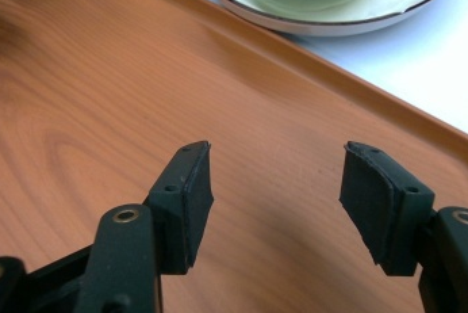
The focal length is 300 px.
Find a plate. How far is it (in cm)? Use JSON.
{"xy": [282, 21], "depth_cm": 15.4}
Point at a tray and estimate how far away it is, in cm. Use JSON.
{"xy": [112, 76], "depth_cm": 17.8}
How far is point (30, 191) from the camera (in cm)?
15.1
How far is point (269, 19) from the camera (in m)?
0.16
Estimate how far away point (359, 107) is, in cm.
15.9
